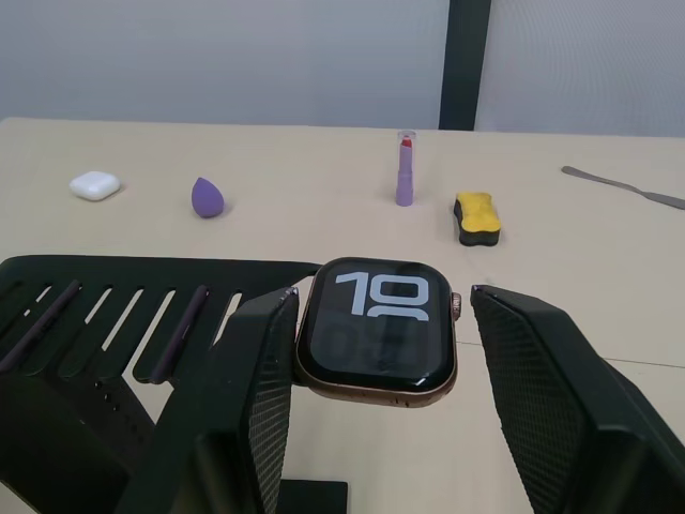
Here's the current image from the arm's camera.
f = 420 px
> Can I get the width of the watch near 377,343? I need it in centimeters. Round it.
3
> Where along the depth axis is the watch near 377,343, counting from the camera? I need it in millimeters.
92
